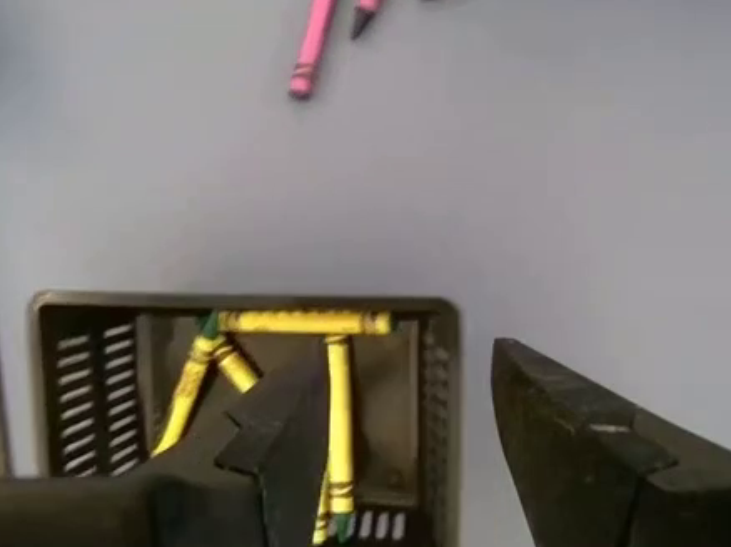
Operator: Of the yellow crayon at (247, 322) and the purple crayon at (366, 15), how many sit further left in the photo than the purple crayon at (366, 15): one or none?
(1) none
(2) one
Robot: 2
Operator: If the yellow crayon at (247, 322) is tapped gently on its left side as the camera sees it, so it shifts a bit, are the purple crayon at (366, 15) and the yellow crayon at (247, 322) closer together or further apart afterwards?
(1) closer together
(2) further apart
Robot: 1
